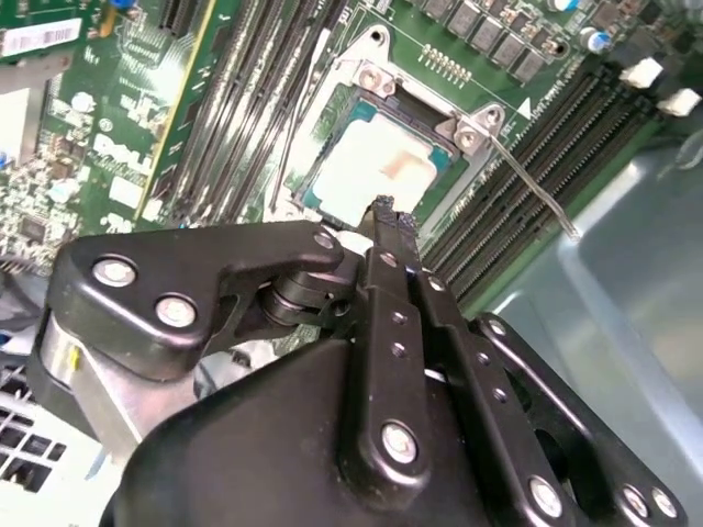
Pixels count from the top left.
Input: Straight-line distance, the surface at (510,149) to the cpu at (368,165)?
Output: 0.061 m
Input: Straight-line distance, the surface at (444,348) to the surface at (47,421)?
Output: 0.249 m
Input: Straight-line distance, the surface at (368,365) to the surface at (477,74)?
Output: 0.139 m
Input: Straight-line distance, the surface at (417,126) to the surface at (593,407)?
Output: 0.124 m
Input: Distance of the surface at (477,74) from the lens?
Output: 0.169 m
Input: What's the z-distance of the cpu at (368,165) from the camera?
Output: 0.183 m
Input: How far does the surface at (368,365) lie from the point of view of this shot?
Output: 0.074 m
Input: Which is the far one, the surface at (417,126) or the surface at (444,348)?
Output: the surface at (417,126)
